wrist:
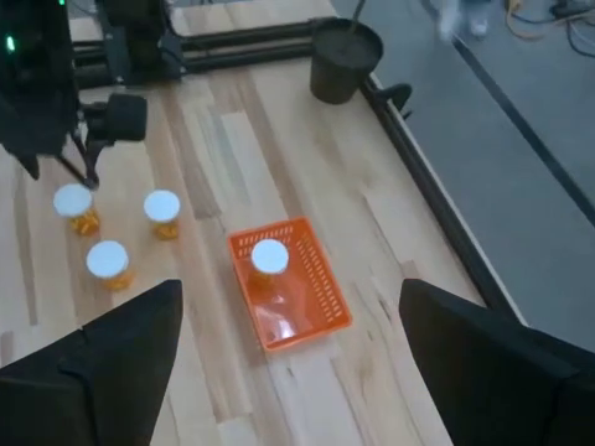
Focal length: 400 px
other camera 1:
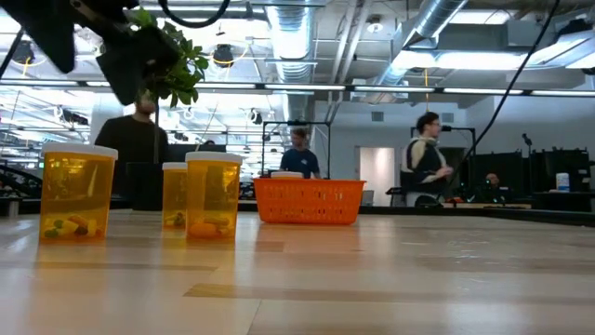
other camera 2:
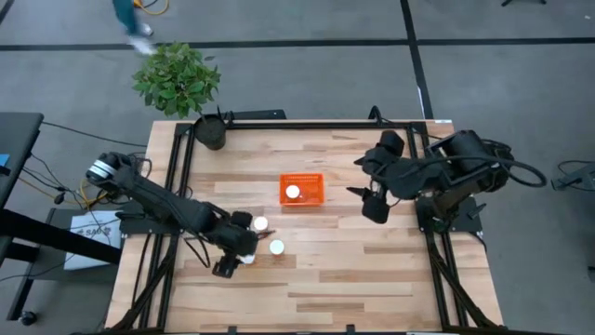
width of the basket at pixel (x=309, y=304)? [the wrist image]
around 117 millimetres
